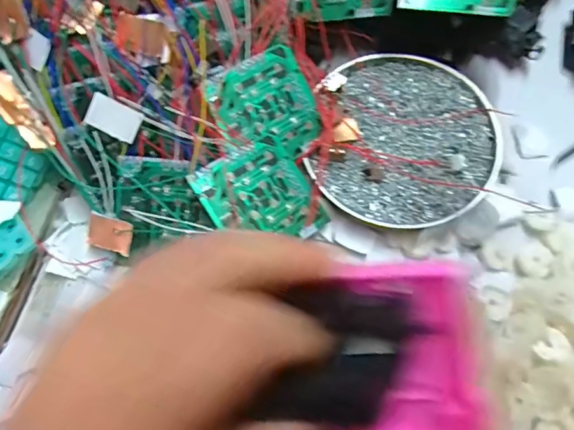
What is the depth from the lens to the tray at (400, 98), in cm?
33.0
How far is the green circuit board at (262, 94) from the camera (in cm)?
30.8
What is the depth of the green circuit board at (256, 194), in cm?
29.5
